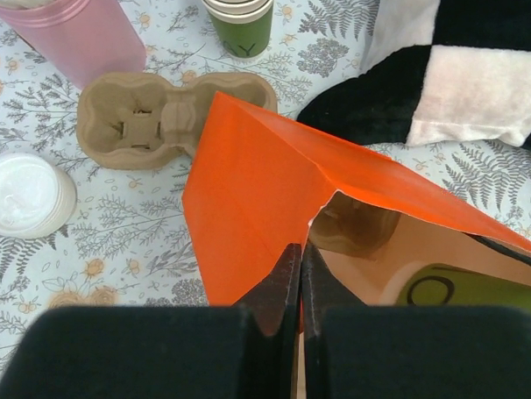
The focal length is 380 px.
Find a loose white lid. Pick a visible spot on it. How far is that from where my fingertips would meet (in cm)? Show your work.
Where the fingertips would meet: at (303, 247), depth ≈ 14.9 cm
Loose white lid: at (18, 196), depth ≈ 41.0 cm
Ahead = object depth - fingertip depth = 41.0 - 14.9 = 26.1 cm
Right of the fingertips ≈ -31.8 cm
Down from the fingertips ≈ -2.2 cm
Total distance = sqrt(ahead^2 + right^2 + down^2) = sqrt(26.1^2 + (-31.8)^2 + (-2.2)^2) = 41.2 cm
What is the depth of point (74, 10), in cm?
35.2
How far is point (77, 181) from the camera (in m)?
0.46
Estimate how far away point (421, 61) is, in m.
0.38
